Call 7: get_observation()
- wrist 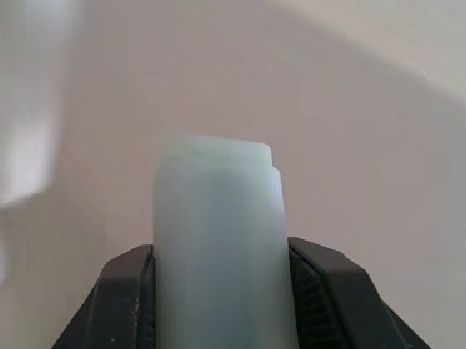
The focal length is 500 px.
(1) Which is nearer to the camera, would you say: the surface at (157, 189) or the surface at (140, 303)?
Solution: the surface at (140, 303)
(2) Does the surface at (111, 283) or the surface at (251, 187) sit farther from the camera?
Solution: the surface at (251, 187)
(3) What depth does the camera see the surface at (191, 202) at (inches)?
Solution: roughly 3.6 inches
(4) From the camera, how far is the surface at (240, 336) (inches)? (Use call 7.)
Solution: roughly 3.1 inches
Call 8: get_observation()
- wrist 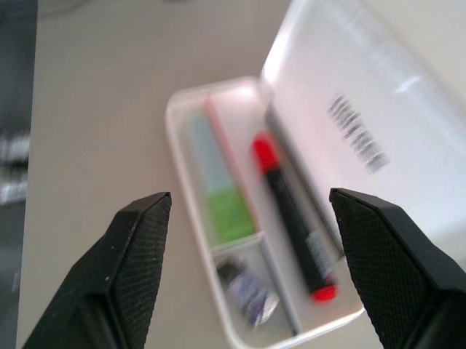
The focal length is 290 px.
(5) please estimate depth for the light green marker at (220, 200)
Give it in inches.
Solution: roughly 8.6 inches
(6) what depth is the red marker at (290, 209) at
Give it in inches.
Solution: roughly 8.0 inches
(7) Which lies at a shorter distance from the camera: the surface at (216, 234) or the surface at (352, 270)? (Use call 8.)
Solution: the surface at (352, 270)
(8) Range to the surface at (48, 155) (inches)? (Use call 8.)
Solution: roughly 9.5 inches
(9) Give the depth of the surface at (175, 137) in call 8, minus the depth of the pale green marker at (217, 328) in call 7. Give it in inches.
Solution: 6.6 inches
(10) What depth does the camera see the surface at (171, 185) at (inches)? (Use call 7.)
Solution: roughly 3.7 inches
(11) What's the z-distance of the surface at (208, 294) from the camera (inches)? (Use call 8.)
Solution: roughly 7.3 inches
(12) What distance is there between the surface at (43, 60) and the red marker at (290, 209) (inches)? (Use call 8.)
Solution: roughly 11.6 inches
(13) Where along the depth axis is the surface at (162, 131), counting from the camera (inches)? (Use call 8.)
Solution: roughly 9.9 inches
